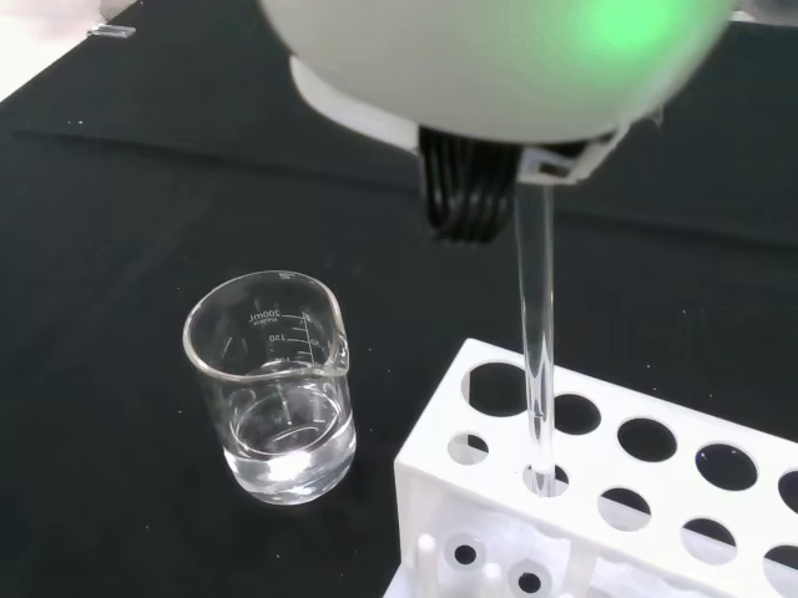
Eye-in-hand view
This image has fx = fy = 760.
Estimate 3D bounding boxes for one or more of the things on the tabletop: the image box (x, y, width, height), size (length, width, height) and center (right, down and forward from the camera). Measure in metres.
- glass beaker: [183, 272, 174, 233], [0.068, 0.064, 0.100], [-0.056, 0.046, 0.362] m

